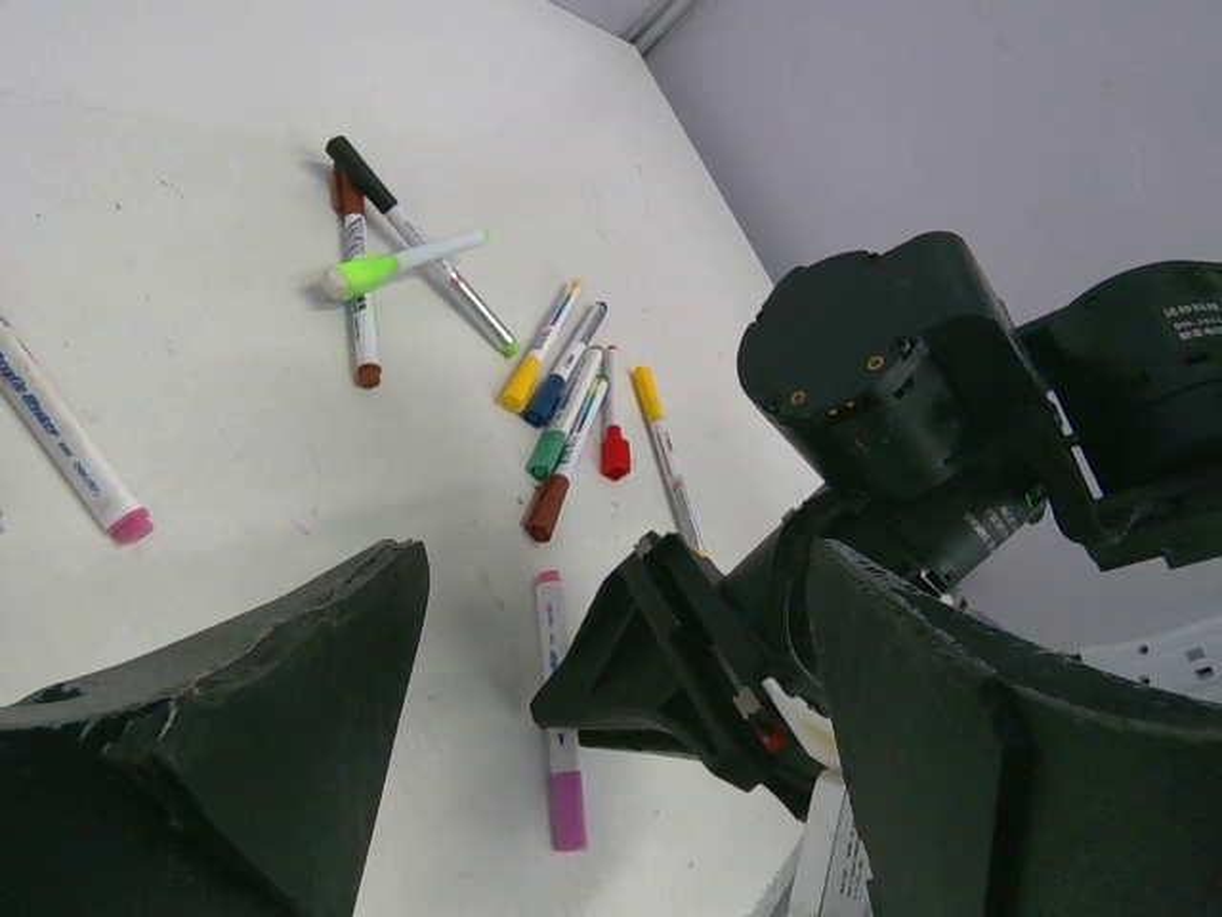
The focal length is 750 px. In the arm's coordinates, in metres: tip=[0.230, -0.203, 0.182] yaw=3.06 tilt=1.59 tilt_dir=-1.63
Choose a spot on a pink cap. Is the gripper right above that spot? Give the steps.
Pink cap: at (134, 526)
Where the gripper would land: (265, 765)
Error right in the image ≈ -0.067 m
Error up in the image ≈ 0.056 m
Image right, in the arm's axes = (cos(yaw), sin(yaw)) = (cos(3.06), sin(3.06)) = (-0.997, 0.082)
Image up, in the arm's axes = (-sin(yaw), cos(yaw)) = (-0.082, -0.997)
Move = error right · image right + error up · image up = -0.067 · (-0.997, 0.082) + 0.056 · (-0.082, -0.997) = (0.062, -0.061) m
New position = tip + move = (0.230, -0.203) + (0.062, -0.061) = (0.292, -0.264) m
Distance to move = √(0.062² + (-0.061)²) = 0.087 m
Lined up (within 0.02 m)? 0.087 ≥ 0.02, so no
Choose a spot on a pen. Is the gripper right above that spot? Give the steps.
Pen: at (340, 151)
Where the gripper would land: (265, 765)
Error right in the image ≈ -0.067 m, after correcting for the viewing angle (in raw pixels, the point is right of the landing spot)
Error up in the image ≈ 0.276 m
Image right, in the arm's axes = (cos(yaw), sin(yaw)) = (cos(3.06), sin(3.06)) = (-0.997, 0.082)
Image up, in the arm's axes = (-sin(yaw), cos(yaw)) = (-0.082, -0.997)
Move = error right · image right + error up · image up = -0.067 · (-0.997, 0.082) + 0.276 · (-0.082, -0.997) = (0.044, -0.281) m
New position = tip + move = (0.230, -0.203) + (0.044, -0.281) = (0.274, -0.484) m
Distance to move = √(0.044² + (-0.281)²) = 0.284 m
Lined up (within 0.02 m)? 0.284 ≥ 0.02, so no
